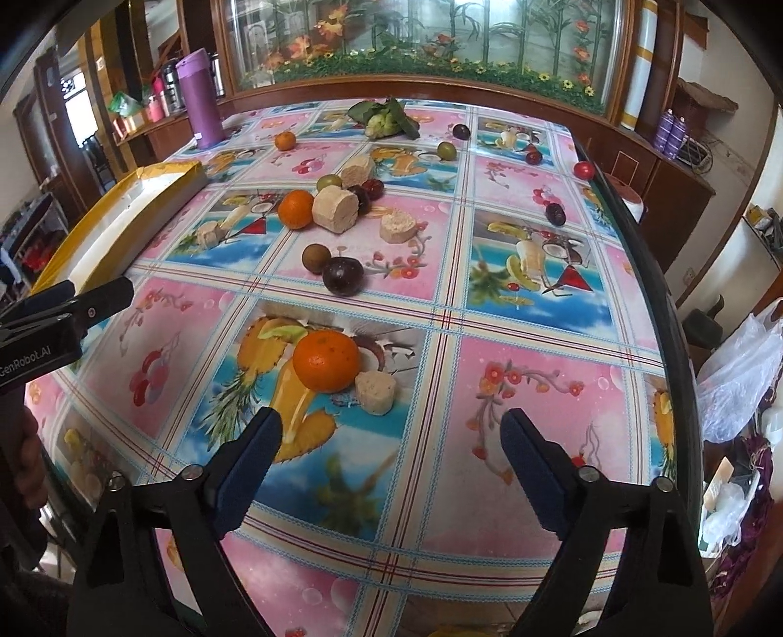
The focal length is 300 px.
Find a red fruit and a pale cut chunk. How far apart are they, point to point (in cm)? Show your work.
Red fruit: pixel (584, 170), depth ≈ 31.6 cm
Pale cut chunk: pixel (375, 392), depth ≈ 14.8 cm
Gap in the image plane ≈ 37.9 cm
Depth gap = 31.6 − 14.8 = 16.8 cm
Straight-line distance = √(gap in the image plane² + depth gap²) = √(37.9² + 16.8²) = 41.5 cm
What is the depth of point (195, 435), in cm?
14.2
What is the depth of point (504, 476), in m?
0.131
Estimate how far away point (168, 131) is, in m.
1.023
